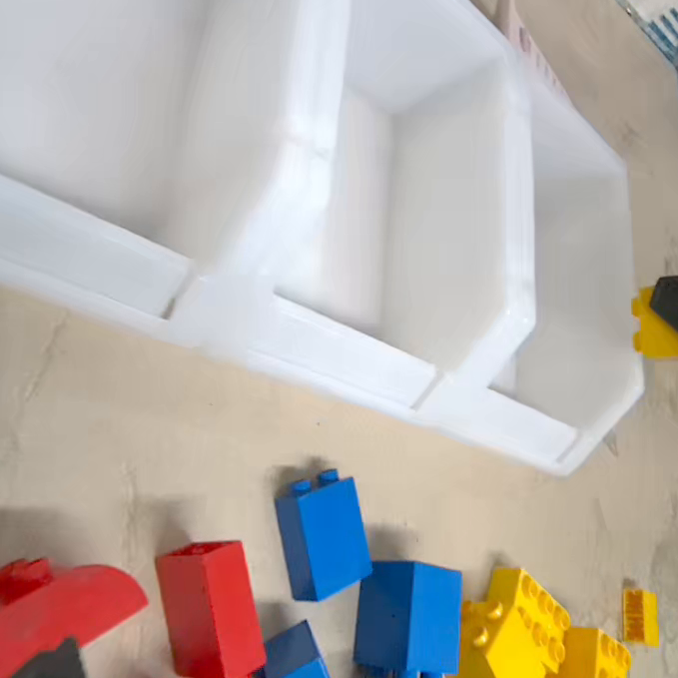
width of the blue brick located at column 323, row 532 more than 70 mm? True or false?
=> False.
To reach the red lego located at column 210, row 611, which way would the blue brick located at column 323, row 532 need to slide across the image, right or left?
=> Left.
